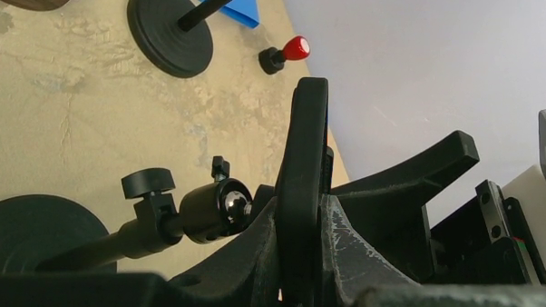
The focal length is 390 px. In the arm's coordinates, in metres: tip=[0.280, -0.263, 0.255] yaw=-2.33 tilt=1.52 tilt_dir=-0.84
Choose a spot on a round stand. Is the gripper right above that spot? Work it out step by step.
Round stand: pixel (178, 50)
Going straight down, the gripper lands at: (1, 296)
Gap right in the image ≈ 0.047 m
Gap up in the image ≈ 0.274 m
Image right, in the arm's axes = (cos(yaw), sin(yaw)) = (cos(-2.33), sin(-2.33)) = (-0.688, -0.725)
Image up, in the arm's axes = (-sin(yaw), cos(yaw)) = (0.725, -0.688)
Move = gap right × image right + gap up × image up = 0.047 × (-0.688, -0.725) + 0.274 × (0.725, -0.688) = (0.166, -0.223) m
Target = tip + move = (0.280, -0.263) + (0.166, -0.223) = (0.446, -0.486) m
Length of the move = √(0.166² + (-0.223)²) = 0.278 m
Lined up (within 0.02 m)? 0.278 ≥ 0.02, so no
